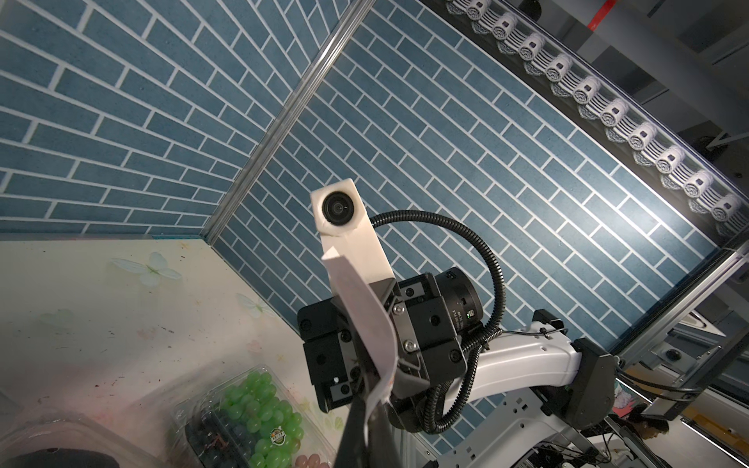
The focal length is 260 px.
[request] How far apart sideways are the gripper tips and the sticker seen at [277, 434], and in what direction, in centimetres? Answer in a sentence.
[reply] The sideways correction needed to align the end effector with the sticker seen at [277, 434] is 12 cm to the left.
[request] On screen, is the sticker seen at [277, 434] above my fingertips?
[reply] No.
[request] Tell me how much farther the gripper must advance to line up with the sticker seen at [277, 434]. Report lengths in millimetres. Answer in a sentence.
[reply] Along the gripper's pointing direction, the sticker seen at [277, 434] lies ahead of the fingertips by 141 mm.
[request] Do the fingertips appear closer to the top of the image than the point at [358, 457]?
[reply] Yes.
